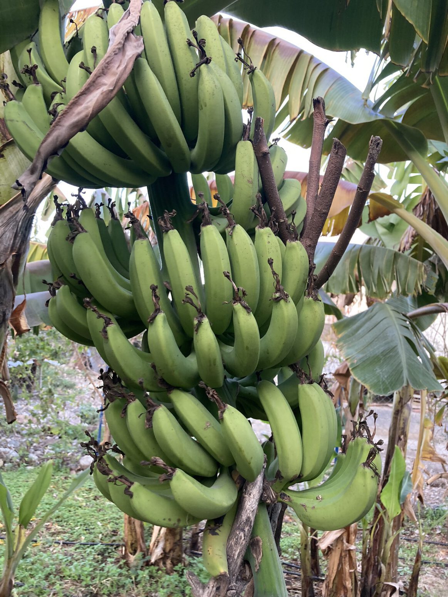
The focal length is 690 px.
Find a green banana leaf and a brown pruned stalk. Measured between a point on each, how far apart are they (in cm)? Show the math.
Green banana leaf: at (371, 271), depth: about 250.0 cm
Brown pruned stalk: at (352, 212), depth: about 116.2 cm
Gap in the image plane: about 32.2 cm
Depth gap = 250.0 - 116.2 = 133.8 cm
Total distance = sqrt(gap in the image plane^2 + depth gap^2) = sqrt(32.2^2 + 133.8^2) = 137.6 cm
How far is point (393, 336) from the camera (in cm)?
220.7
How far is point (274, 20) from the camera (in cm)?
201.1
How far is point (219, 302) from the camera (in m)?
1.080
